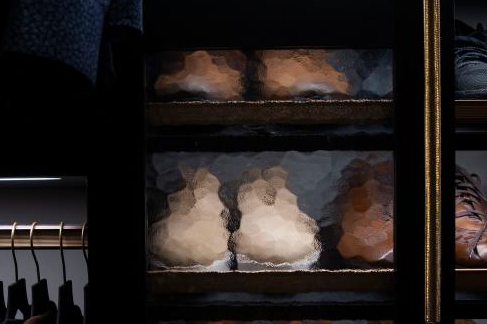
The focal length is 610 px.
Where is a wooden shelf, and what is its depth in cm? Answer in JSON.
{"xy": [271, 281], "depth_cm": 72.7}
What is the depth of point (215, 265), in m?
0.747
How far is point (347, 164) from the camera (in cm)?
76.5
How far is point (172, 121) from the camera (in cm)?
72.8
